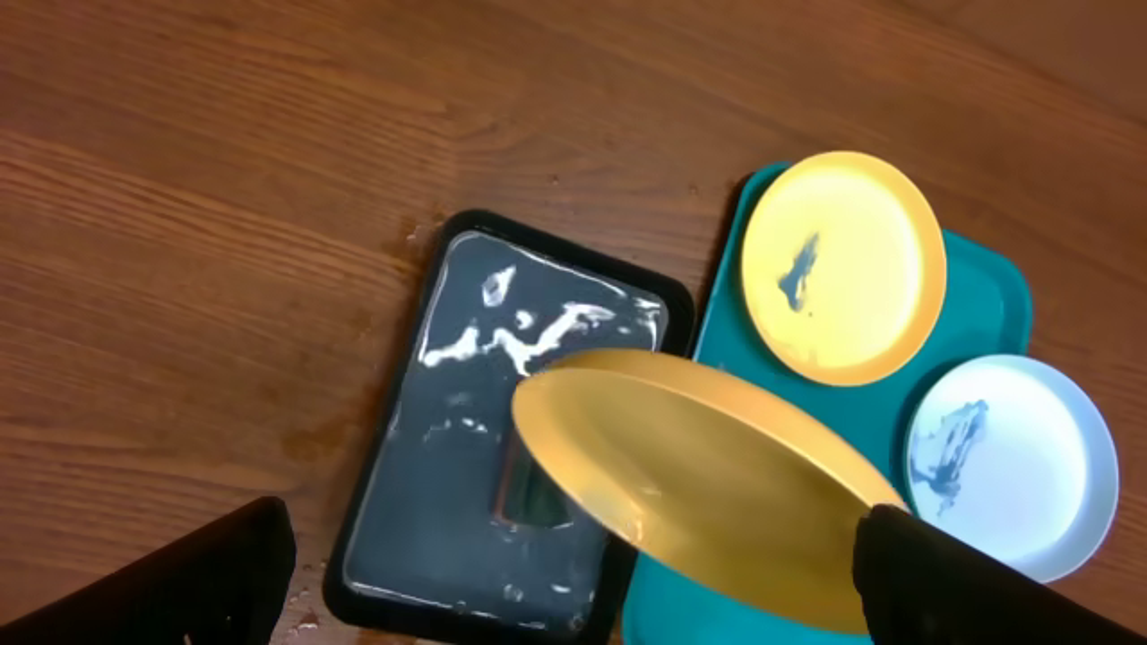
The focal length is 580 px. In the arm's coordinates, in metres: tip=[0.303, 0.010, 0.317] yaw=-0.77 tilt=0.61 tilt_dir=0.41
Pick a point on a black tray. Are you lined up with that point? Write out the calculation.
Black tray: at (448, 447)
Going straight down, the gripper lands at: (453, 416)
Gap right in the image ~ -0.003 m
Gap up in the image ~ -0.020 m
Image right, in the arm's axes = (cos(yaw), sin(yaw)) = (cos(-0.77), sin(-0.77)) = (0.718, -0.696)
Image up, in the arm's axes = (-sin(yaw), cos(yaw)) = (0.696, 0.718)
Move = gap right * image right + gap up * image up = -0.003 * (0.718, -0.696) + (-0.020) * (0.696, 0.718) = (-0.016, -0.012) m
Goal = tip + move = (0.303, 0.010) + (-0.016, -0.012) = (0.287, -0.002) m
Distance to move = sqrt((-0.016)**2 + (-0.012)**2) = 0.02000 m
Lined up (within 0.02 m)? 0.02000 >= 0.02, so no
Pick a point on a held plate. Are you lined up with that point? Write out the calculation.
Held plate: at (719, 484)
Going straight down, the gripper lands at: (453, 416)
Gap right in the image ~ 0.110 m
Gap up in the image ~ -0.021 m
Image right, in the arm's axes = (cos(yaw), sin(yaw)) = (cos(-0.77), sin(-0.77)) = (0.718, -0.696)
Image up, in the arm's axes = (-sin(yaw), cos(yaw)) = (0.696, 0.718)
Move = gap right * image right + gap up * image up = 0.110 * (0.718, -0.696) + (-0.021) * (0.696, 0.718) = (0.064, -0.092) m
Goal = tip + move = (0.303, 0.010) + (0.064, -0.092) = (0.367, -0.082) m
Distance to move = sqrt(0.064**2 + (-0.092)**2) = 0.112 m
Lined up (within 0.02 m)? 0.112 >= 0.02, so no
